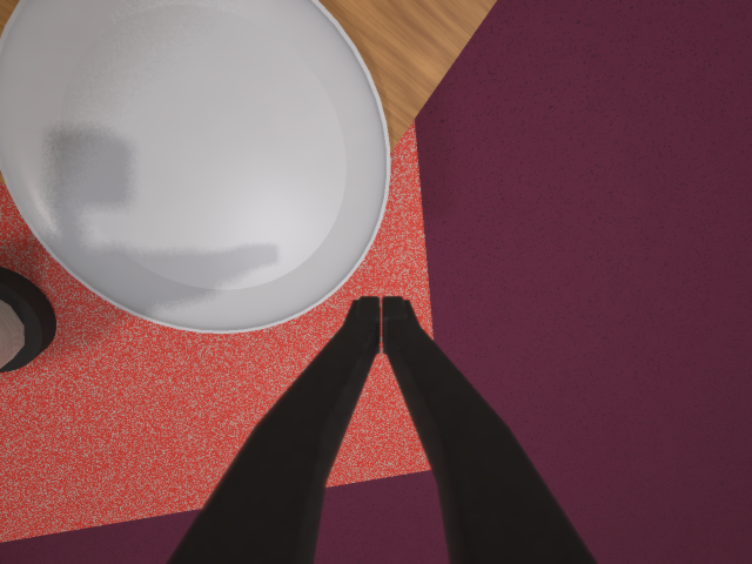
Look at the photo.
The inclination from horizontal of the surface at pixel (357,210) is 23 degrees.
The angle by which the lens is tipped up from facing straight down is 24 degrees.
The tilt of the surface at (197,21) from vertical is 90 degrees.
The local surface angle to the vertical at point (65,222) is 66 degrees.
